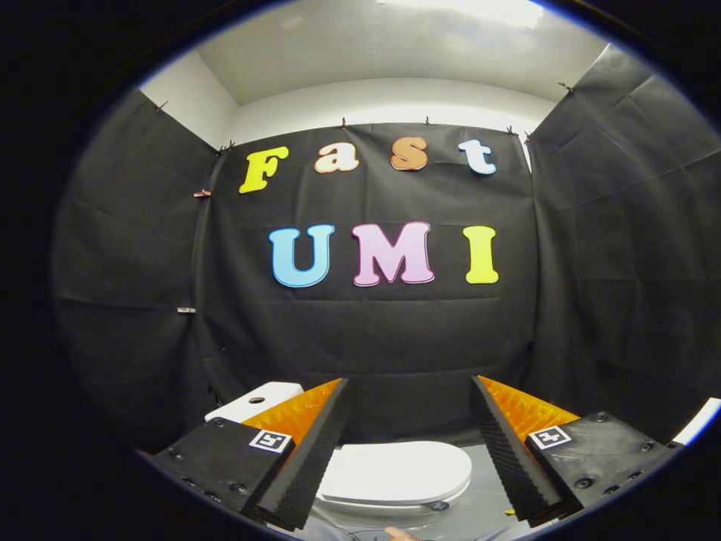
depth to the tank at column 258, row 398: 535 mm
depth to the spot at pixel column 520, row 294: 947 mm
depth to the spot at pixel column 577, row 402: 545 mm
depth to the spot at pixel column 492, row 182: 1099 mm
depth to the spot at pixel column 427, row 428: 908 mm
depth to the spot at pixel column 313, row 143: 1344 mm
